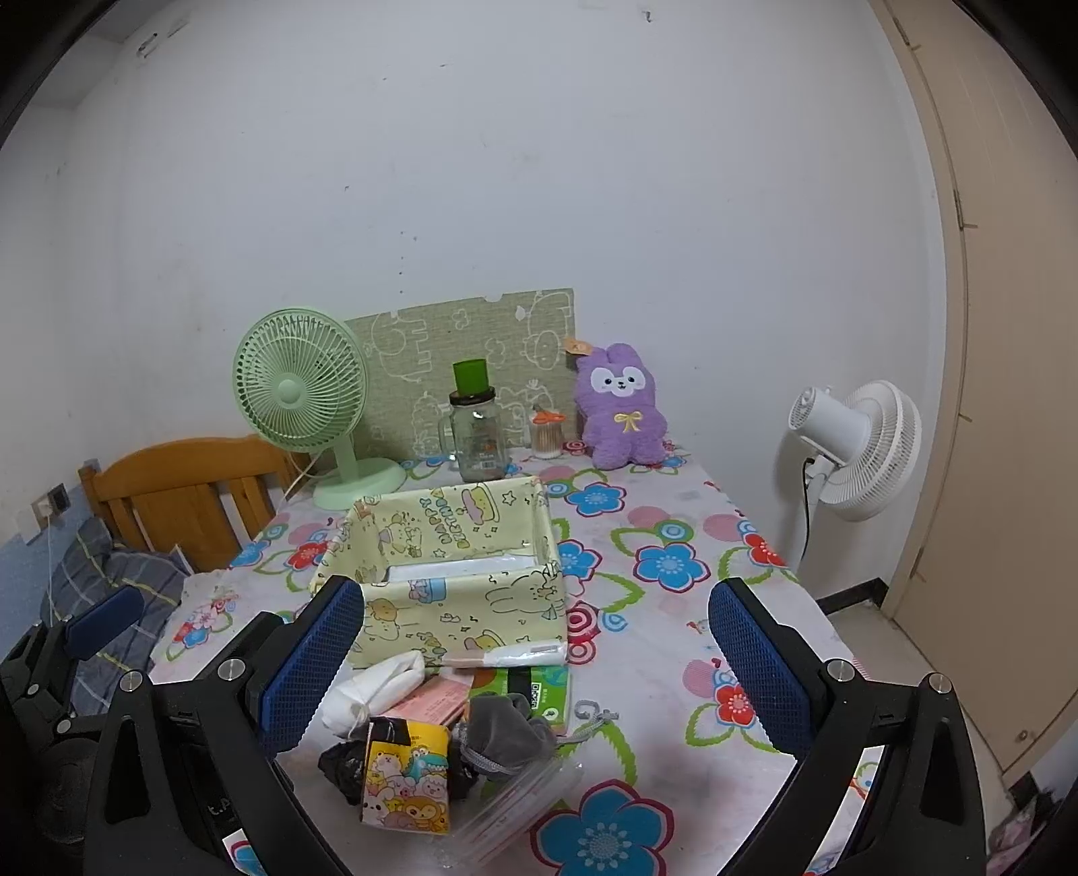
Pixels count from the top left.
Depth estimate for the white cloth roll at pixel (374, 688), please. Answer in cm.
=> 23.0 centimetres.
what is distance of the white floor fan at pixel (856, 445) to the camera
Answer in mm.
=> 600 millimetres.
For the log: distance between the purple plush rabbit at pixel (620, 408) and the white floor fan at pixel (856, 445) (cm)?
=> 46.5 centimetres.
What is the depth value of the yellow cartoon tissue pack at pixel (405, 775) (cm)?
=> 17.8 centimetres.
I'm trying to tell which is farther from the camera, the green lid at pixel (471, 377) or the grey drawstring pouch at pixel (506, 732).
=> The green lid.
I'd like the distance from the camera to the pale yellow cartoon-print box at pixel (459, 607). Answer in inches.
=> 11.3 inches.
